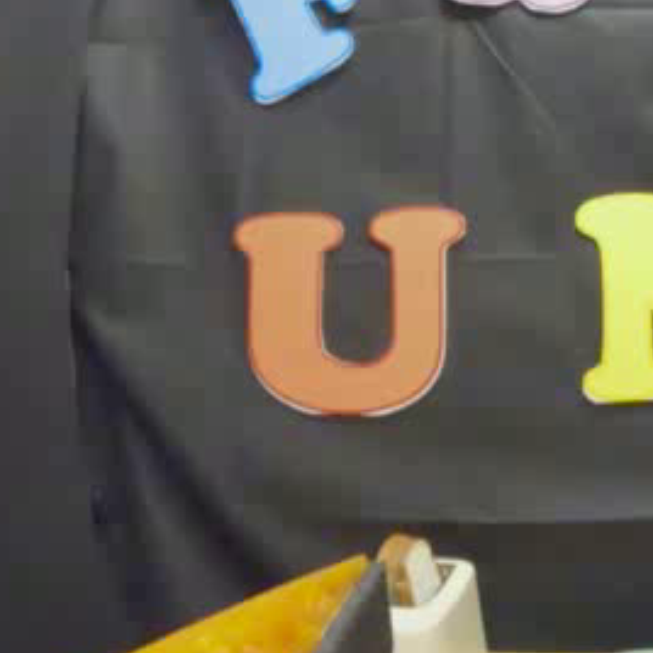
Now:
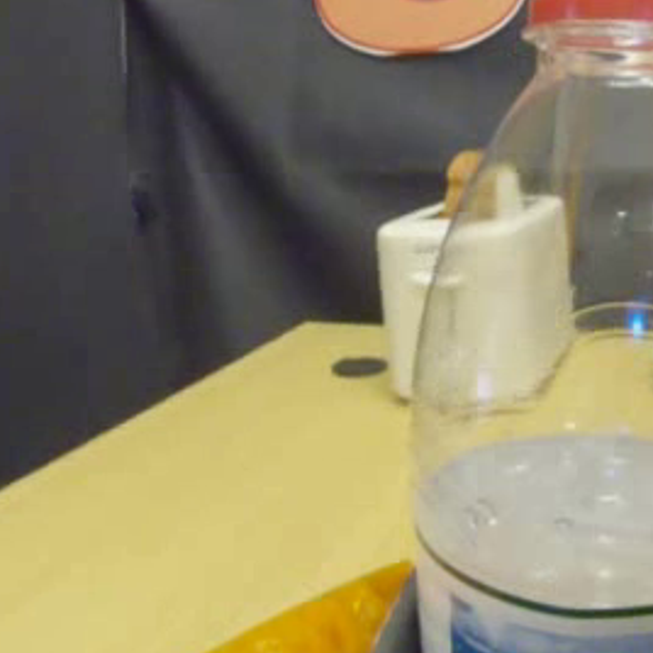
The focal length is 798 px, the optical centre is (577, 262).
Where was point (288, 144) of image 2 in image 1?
[230, 483]
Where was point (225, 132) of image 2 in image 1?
[171, 463]
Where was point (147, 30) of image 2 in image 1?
[94, 360]
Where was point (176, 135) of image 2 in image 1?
[126, 457]
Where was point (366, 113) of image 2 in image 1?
[300, 464]
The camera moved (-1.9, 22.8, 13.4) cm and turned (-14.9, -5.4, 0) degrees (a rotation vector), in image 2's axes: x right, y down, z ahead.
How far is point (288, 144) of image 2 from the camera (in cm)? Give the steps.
Same point in image 1: (230, 483)
Lens distortion: too large to triangulate
Depth by eye ≈ 87.1 cm
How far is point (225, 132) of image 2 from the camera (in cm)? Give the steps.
Same point in image 1: (171, 463)
Lens distortion: too large to triangulate
Depth by eye ≈ 88.3 cm
